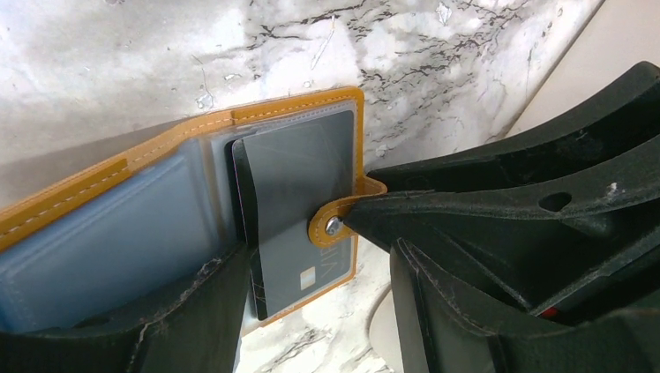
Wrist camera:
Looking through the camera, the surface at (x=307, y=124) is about 6 in away.
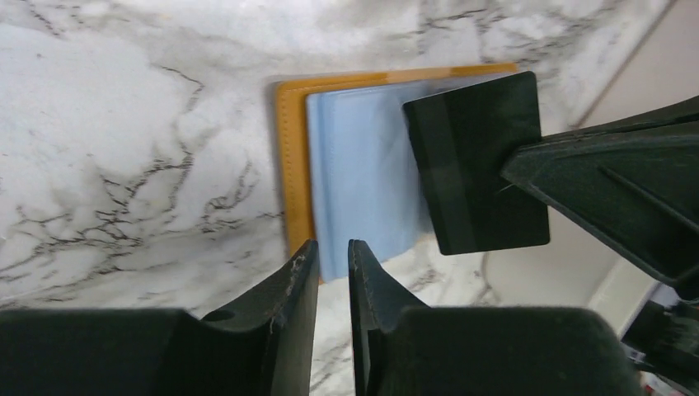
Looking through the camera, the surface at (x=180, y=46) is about 5 in away.
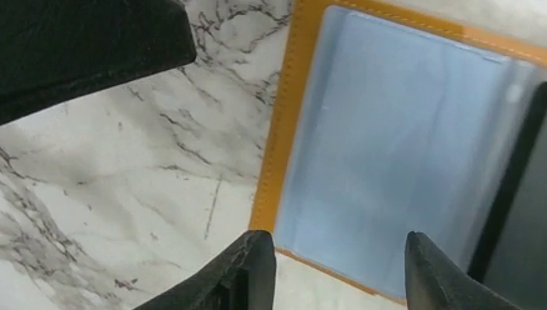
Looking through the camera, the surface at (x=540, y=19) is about 6 in away.
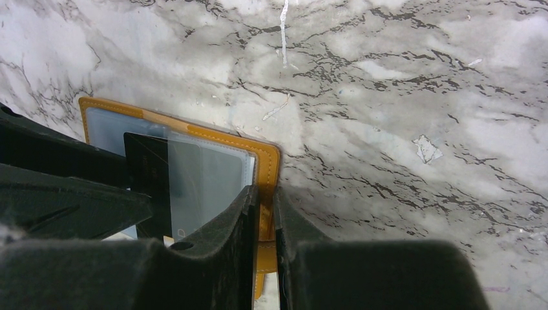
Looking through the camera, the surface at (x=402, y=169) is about 5 in away.
